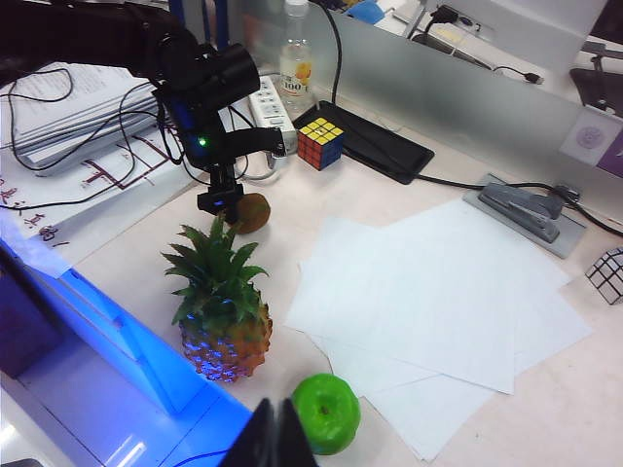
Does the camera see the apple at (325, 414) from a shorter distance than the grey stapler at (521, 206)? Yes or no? Yes
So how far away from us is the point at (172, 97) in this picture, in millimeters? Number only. 515
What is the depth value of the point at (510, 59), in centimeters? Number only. 90.2
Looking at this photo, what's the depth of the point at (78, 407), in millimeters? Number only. 1240
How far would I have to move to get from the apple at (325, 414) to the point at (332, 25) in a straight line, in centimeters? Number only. 67.5
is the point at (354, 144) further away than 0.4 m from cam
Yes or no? Yes
